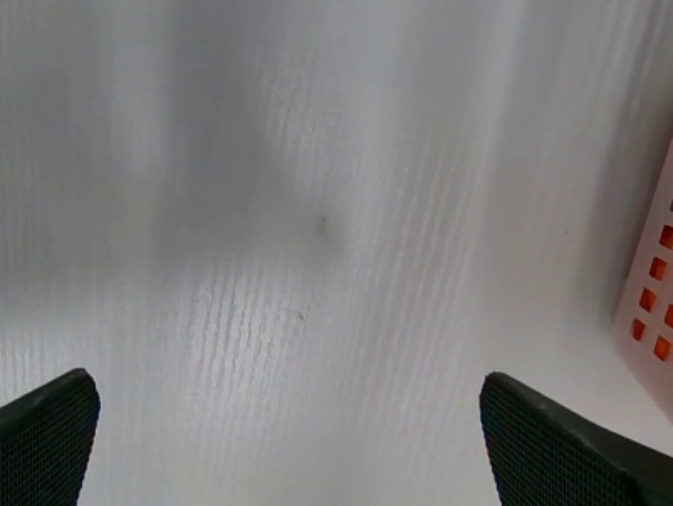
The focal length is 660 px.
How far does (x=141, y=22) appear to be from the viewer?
0.159 metres

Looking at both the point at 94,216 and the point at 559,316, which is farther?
the point at 559,316

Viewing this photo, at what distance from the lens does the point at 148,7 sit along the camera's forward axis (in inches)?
6.23

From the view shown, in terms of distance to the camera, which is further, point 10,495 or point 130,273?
point 130,273

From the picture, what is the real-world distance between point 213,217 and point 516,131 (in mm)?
94

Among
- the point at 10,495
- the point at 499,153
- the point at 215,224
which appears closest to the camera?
the point at 10,495

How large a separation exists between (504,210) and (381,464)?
0.314 feet

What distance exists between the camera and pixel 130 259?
0.175 metres

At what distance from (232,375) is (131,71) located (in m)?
0.091

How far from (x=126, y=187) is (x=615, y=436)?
12.6 cm

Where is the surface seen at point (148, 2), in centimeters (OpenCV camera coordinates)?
(-4.5, -5.9, 15.8)

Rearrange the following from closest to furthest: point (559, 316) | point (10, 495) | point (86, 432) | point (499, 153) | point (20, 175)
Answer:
point (10, 495), point (86, 432), point (20, 175), point (499, 153), point (559, 316)

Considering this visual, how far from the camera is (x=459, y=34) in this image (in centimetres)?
18.7

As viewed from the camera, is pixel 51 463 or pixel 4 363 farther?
pixel 4 363

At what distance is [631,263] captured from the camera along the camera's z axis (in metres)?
0.235

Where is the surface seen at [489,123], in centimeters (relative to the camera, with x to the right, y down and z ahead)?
(4.4, -3.8, 19.9)

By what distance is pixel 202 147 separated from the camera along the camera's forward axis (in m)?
0.173

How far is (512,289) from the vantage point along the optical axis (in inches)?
8.72

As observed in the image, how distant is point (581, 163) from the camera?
0.214 meters

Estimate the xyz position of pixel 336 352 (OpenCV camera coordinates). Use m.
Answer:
(0.000, 0.031, 0.206)

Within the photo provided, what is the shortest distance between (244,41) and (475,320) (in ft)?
0.377

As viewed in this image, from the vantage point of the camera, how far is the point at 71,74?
0.157 m

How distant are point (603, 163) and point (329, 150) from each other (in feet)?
0.304
